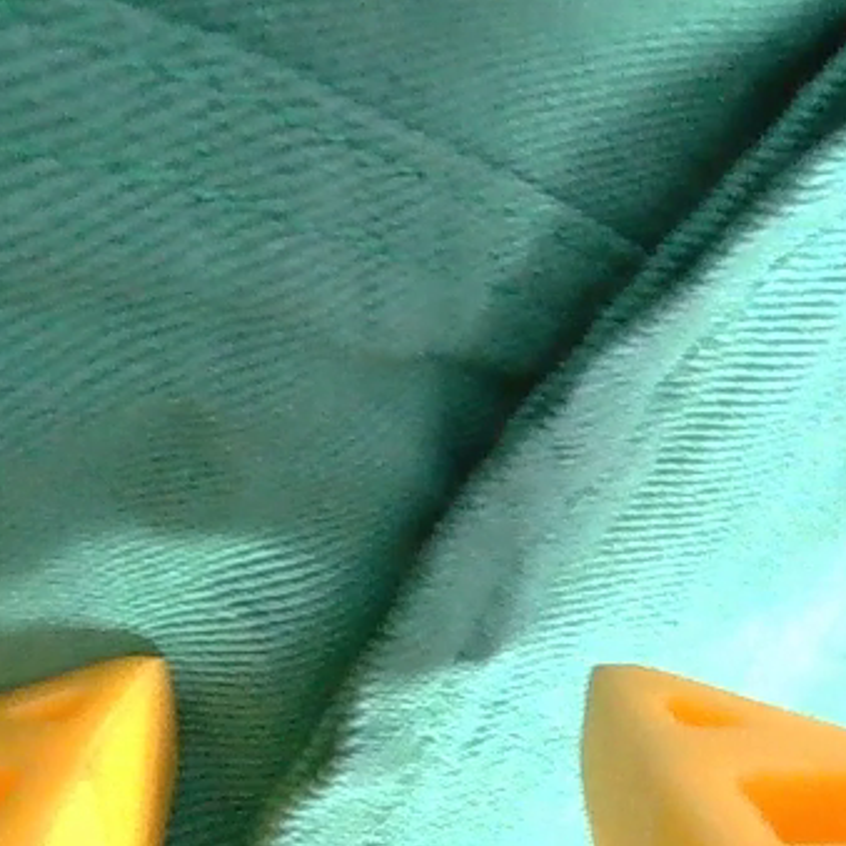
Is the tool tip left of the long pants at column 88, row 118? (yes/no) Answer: no
